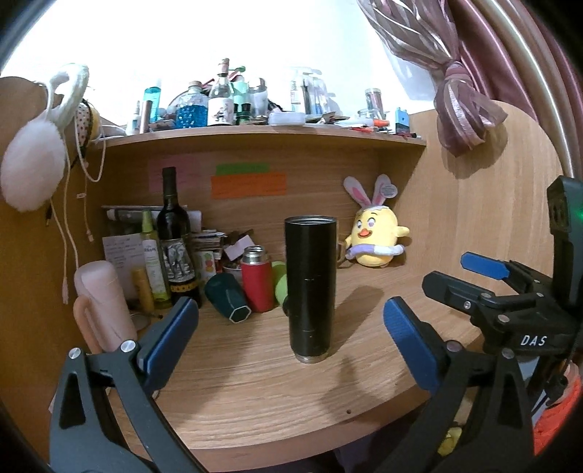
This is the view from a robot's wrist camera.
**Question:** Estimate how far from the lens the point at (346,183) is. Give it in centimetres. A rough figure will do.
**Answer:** ~66 centimetres

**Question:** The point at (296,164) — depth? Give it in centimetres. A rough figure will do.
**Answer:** ~62 centimetres

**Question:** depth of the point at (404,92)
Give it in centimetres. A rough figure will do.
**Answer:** ~55 centimetres

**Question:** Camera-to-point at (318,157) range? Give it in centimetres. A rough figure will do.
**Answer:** ~63 centimetres

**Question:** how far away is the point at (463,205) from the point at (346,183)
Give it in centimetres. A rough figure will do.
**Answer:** ~36 centimetres

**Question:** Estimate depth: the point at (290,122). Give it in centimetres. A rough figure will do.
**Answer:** ~36 centimetres

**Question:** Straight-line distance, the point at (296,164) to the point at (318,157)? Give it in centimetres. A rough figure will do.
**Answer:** ~7 centimetres

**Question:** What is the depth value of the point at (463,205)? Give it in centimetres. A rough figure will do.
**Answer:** ~40 centimetres

